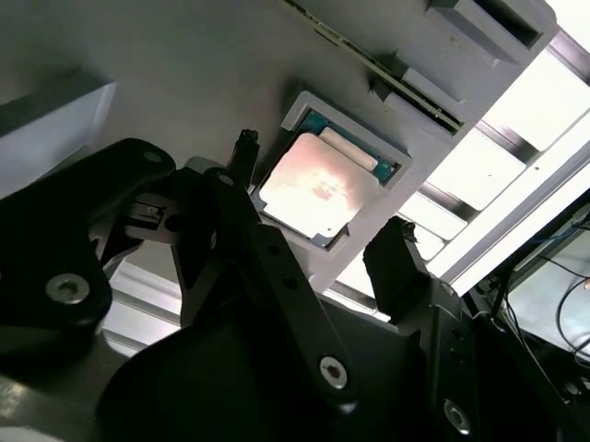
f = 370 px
depth of pixel x=232, y=76
In cm, please.

15.1

What's the camera depth reading for pixel x=212, y=365? In cm, please.

6.3

Which of these is closer to the viewer: pixel x=173, y=203 or pixel x=126, y=286?

pixel x=173, y=203

For this image, determine the depth of pixel x=139, y=114. In cm, please.

16.0

Please tell me the depth of pixel x=449, y=105 as seen from the camera. In cm, please.

13.3

What's the distance from my viewpoint to pixel x=212, y=176? In cm, please.

11.0

Can you estimate how far pixel x=212, y=176 is from pixel x=139, y=114? In cm, please.

7.5

